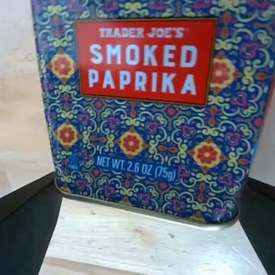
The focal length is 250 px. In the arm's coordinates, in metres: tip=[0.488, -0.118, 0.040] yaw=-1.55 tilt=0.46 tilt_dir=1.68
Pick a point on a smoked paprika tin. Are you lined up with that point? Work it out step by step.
Smoked paprika tin: pixel (155, 115)
Where the gripper would land: (147, 182)
Offset right in the picture ≈ 0.010 m
Offset up in the picture ≈ 0.038 m
Picture right, in the arm's axes = (cos(yaw), sin(yaw)) = (cos(-1.55), sin(-1.55)) = (0.021, -1.000)
Picture up, in the arm's axes = (-sin(yaw), cos(yaw)) = (1.000, 0.021)
Move = offset right * picture right + offset up * picture up = 0.010 * (0.021, -1.000) + 0.038 * (1.000, 0.021) = (0.038, -0.009) m
Target = tip + move = (0.488, -0.118) + (0.038, -0.009) = (0.526, -0.127) m
Length of the move = sqrt(0.038^2 + (-0.009)^2) = 0.039 m
Lined up (within 0.02 m)? 0.039 >= 0.02, so no
